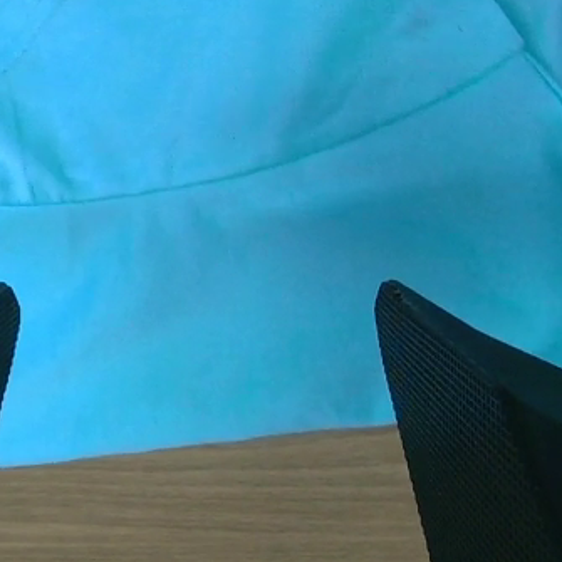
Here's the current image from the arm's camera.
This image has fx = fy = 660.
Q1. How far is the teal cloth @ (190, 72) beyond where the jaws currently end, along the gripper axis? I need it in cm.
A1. 9.8 centimeters

